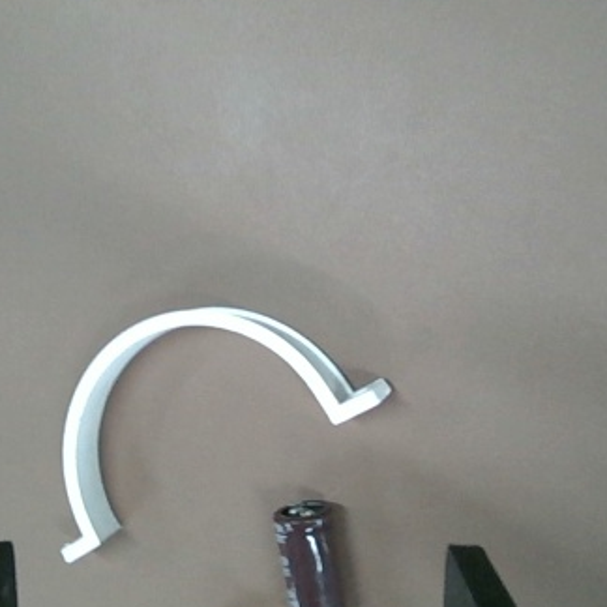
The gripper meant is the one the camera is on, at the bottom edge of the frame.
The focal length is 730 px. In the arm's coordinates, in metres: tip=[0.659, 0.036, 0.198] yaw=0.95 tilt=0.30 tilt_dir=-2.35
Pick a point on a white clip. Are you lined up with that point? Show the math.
White clip: pixel (341, 403)
Going straight down, the gripper lands at: (377, 416)
Gap right in the image ≈ -0.012 m
Gap up in the image ≈ 0.010 m
Image right, in the arm's axes = (cos(yaw), sin(yaw)) = (cos(0.95), sin(0.95)) = (0.582, 0.813)
Image up, in the arm's axes = (-sin(yaw), cos(yaw)) = (-0.813, 0.582)
Move = gap right · image right + gap up · image up = -0.012 · (0.582, 0.813) + 0.010 · (-0.813, 0.582) = (-0.015, -0.004) m
Goal = tip + move = (0.659, 0.036) + (-0.015, -0.004) = (0.644, 0.032) m
Distance to move = √((-0.015)² + (-0.004)²) = 0.016 m
Lined up (within 0.02 m)? 0.016 < 0.02, so yes
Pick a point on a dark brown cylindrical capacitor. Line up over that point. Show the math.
Dark brown cylindrical capacitor: pixel (304, 525)
Going straight down, the gripper lands at: (377, 416)
Gap right in the image ≈ -0.032 m
Gap up in the image ≈ -0.050 m
Image right, in the arm's axes = (cos(yaw), sin(yaw)) = (cos(0.95), sin(0.95)) = (0.582, 0.813)
Image up, in the arm's axes = (-sin(yaw), cos(yaw)) = (-0.813, 0.582)
Move = gap right · image right + gap up · image up = -0.032 · (0.582, 0.813) + (-0.050) · (-0.813, 0.582) = (0.022, -0.055) m
Goal = tip + move = (0.659, 0.036) + (0.022, -0.055) = (0.681, -0.019) m
Distance to move = √(0.022² + (-0.055)²) = 0.059 m
Already lined up (within 0.02 m)? 0.059 ≥ 0.02, so no
